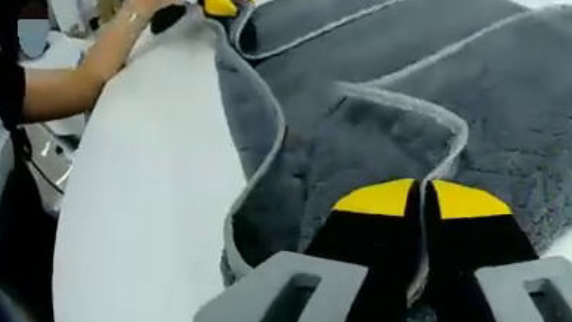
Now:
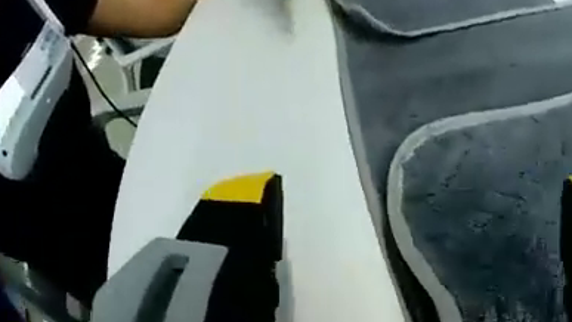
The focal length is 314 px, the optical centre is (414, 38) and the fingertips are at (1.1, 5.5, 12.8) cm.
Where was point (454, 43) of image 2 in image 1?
[286, 60]
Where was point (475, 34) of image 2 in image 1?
[307, 47]
